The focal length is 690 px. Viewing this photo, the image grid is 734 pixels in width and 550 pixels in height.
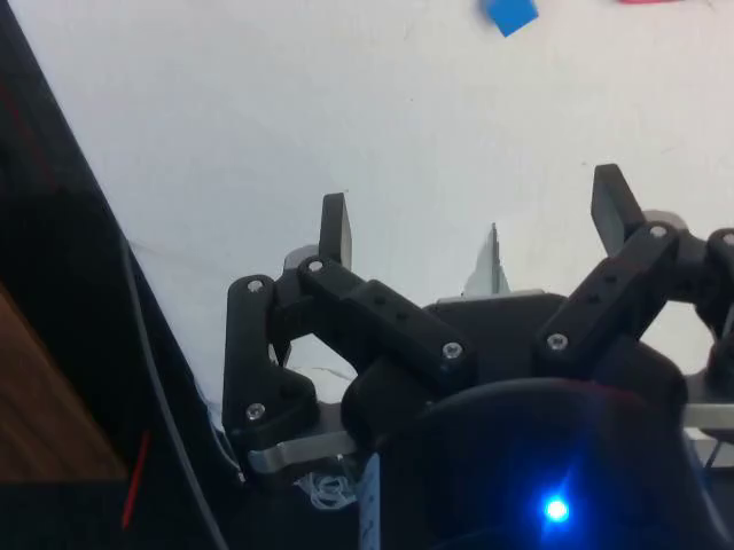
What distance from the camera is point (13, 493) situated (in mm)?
1125

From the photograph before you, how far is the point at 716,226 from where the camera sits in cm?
69.1

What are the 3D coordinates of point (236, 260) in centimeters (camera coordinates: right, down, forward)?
(-14.1, -2.8, 74.0)

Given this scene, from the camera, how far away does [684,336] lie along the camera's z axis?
0.816 m

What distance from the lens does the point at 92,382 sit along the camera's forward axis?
5.251 ft

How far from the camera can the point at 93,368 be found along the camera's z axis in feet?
5.325

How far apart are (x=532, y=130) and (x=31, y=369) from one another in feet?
2.396

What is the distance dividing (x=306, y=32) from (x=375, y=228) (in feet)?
0.694

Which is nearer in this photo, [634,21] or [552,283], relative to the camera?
[634,21]

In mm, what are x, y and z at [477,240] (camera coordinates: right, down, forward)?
(110, -48, 708)

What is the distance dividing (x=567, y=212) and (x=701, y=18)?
0.204 metres

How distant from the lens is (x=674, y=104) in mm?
594

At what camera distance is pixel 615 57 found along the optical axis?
0.564 meters

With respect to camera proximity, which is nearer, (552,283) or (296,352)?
(552,283)

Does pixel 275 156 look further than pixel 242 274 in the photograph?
No

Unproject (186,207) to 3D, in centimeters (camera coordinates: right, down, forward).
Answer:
(-18.0, -7.8, 69.0)

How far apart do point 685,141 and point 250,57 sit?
15.07 inches

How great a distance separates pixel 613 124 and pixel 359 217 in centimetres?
24.6

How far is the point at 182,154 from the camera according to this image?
0.643m

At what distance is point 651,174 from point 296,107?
330mm

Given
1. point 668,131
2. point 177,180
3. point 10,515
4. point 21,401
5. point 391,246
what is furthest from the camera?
point 10,515

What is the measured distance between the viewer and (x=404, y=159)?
640mm

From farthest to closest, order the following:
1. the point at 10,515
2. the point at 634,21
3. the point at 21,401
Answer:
the point at 10,515 > the point at 21,401 > the point at 634,21
